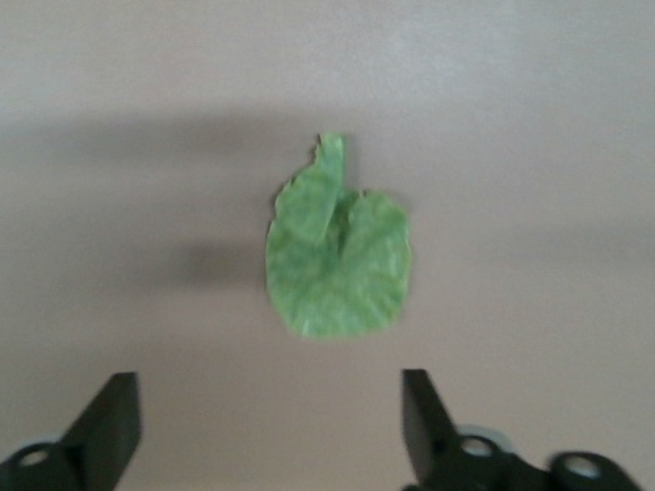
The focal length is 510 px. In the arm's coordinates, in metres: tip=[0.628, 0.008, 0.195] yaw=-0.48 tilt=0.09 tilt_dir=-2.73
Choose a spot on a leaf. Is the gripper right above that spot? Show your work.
Leaf: pixel (338, 240)
Going straight down, the gripper lands at: (302, 232)
Offset right in the picture ~ 0.025 m
Offset up in the picture ~ -0.007 m
Picture right, in the arm's axes = (cos(yaw), sin(yaw)) = (cos(-0.48), sin(-0.48)) = (0.887, -0.462)
Picture up, in the arm's axes = (-sin(yaw), cos(yaw)) = (0.462, 0.887)
Move = offset right * picture right + offset up * picture up = 0.025 * (0.887, -0.462) + (-0.007) * (0.462, 0.887) = (0.019, -0.018) m
Goal = tip + move = (0.628, 0.008) + (0.019, -0.018) = (0.647, -0.010) m
Distance to move = sqrt(0.019**2 + (-0.018)**2) = 0.026 m
Lined up (within 0.02 m)? 0.026 >= 0.02, so no
